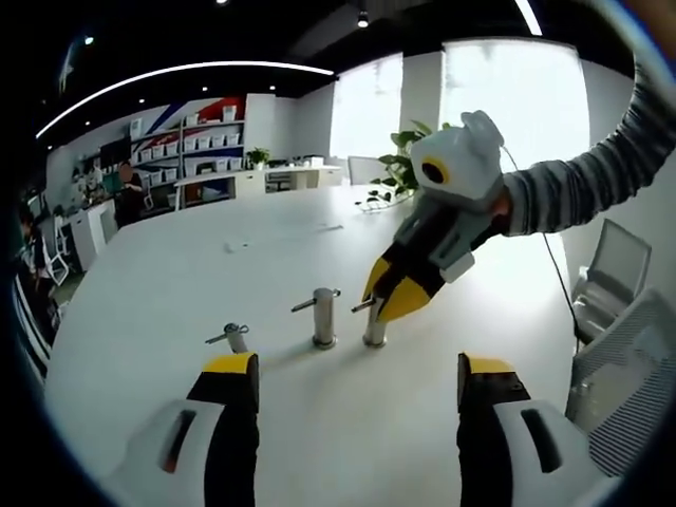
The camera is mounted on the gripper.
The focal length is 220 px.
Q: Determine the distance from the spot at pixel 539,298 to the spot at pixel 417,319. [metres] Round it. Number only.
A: 0.27
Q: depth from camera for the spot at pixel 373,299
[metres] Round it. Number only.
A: 0.20
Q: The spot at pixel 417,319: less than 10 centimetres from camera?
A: nope
